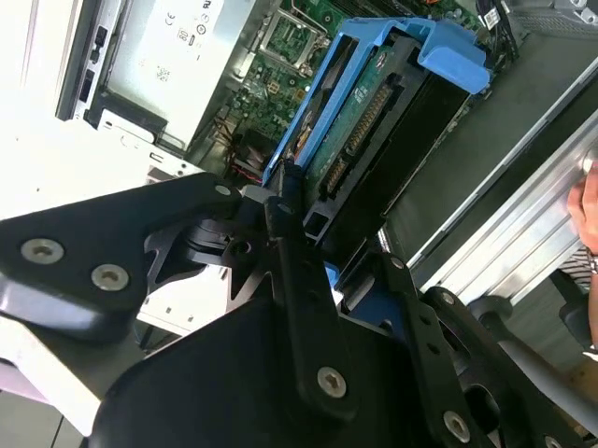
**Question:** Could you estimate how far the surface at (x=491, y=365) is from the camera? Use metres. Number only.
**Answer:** 0.096

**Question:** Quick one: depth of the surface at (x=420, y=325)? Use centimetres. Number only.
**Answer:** 9.1

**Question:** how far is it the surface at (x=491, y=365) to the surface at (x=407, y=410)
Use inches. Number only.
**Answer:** 1.5

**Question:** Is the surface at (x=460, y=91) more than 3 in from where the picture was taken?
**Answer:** Yes

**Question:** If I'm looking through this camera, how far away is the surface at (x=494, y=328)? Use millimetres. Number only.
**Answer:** 585

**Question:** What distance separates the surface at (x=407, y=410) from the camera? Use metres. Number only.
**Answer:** 0.073

